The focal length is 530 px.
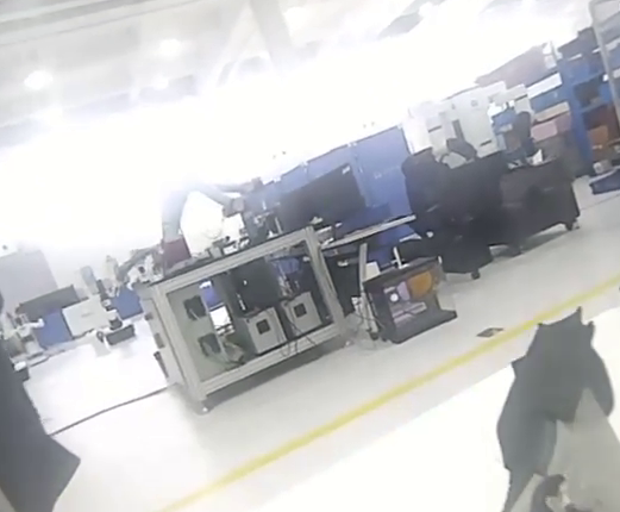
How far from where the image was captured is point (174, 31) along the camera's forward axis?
711.8 centimetres

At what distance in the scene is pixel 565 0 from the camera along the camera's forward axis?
7007mm

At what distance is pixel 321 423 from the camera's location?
8.442 ft

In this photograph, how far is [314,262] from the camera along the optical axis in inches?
145.29

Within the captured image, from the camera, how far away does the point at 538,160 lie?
4891 mm

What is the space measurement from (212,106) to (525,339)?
5.777 metres

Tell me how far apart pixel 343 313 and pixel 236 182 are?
135.1 centimetres

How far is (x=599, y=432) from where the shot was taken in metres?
0.093

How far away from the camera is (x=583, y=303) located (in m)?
2.986

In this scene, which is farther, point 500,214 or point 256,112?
point 256,112

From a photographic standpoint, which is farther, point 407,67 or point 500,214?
point 407,67

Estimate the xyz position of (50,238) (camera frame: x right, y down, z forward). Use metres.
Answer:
(-3.528, -0.194, 6.899)

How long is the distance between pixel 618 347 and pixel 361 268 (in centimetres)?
289.5

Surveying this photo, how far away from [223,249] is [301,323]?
843mm

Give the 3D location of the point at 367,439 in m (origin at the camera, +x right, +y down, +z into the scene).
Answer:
(0.236, 0.810, 2.249)

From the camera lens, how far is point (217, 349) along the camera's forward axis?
3551 mm

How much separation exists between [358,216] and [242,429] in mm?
1860

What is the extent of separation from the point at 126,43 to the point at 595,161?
565.7 cm

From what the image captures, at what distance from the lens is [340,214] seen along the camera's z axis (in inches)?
144.77

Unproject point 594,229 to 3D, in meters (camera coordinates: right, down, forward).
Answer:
(2.263, -0.172, 4.547)
